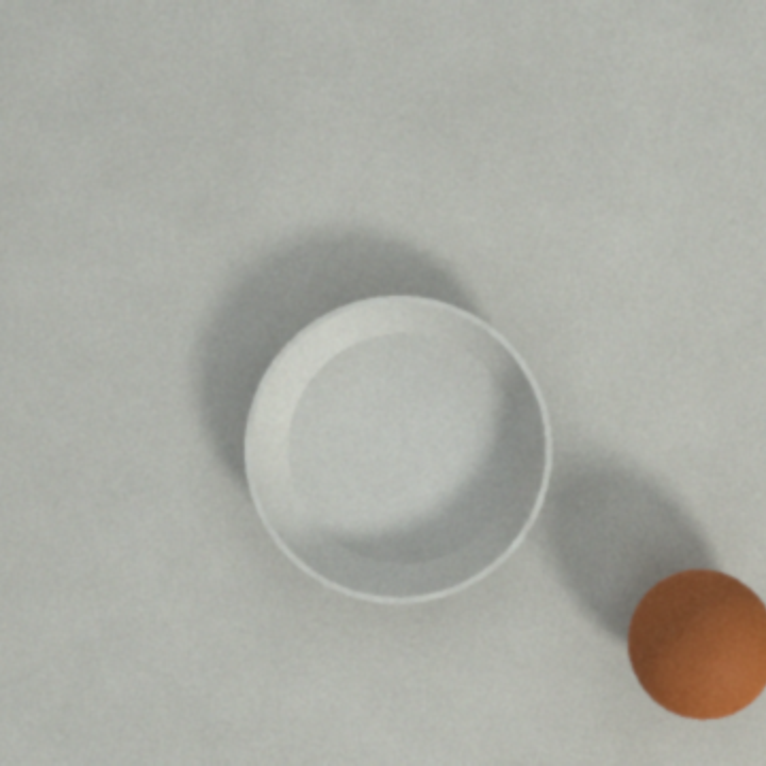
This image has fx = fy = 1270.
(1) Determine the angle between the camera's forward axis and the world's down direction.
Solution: About 6°
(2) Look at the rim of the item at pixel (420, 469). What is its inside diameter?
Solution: About 86 millimeters
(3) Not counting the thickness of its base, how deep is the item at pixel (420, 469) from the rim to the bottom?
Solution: About 16 millimeters
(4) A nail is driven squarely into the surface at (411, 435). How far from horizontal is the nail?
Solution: About 90°
